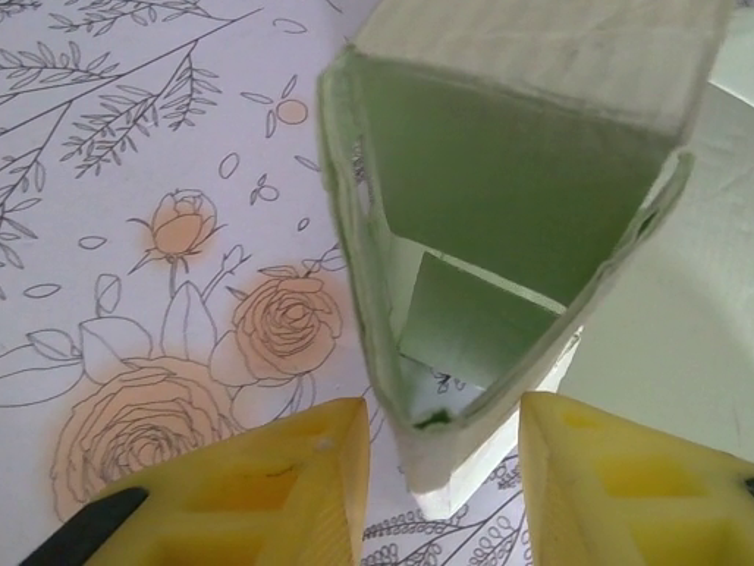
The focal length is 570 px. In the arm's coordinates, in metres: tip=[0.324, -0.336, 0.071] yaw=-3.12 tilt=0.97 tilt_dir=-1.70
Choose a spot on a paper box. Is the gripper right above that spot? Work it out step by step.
Paper box: pixel (514, 96)
Going straight down, the gripper lands at: (399, 457)
Error right in the image ≈ -0.002 m
Error up in the image ≈ 0.025 m
Image right, in the arm's axes = (cos(yaw), sin(yaw)) = (cos(-3.12), sin(-3.12)) = (-1.000, -0.022)
Image up, in the arm's axes = (-sin(yaw), cos(yaw)) = (0.022, -1.000)
Move = error right × image right + error up × image up = -0.002 × (-1.000, -0.022) + 0.025 × (0.022, -1.000) = (0.003, -0.025) m
Goal = tip + move = (0.324, -0.336) + (0.003, -0.025) = (0.327, -0.361) m
Distance to move = √(0.003² + (-0.025)²) = 0.025 m
Lined up (within 0.02 m)? 0.025 ≥ 0.02, so no
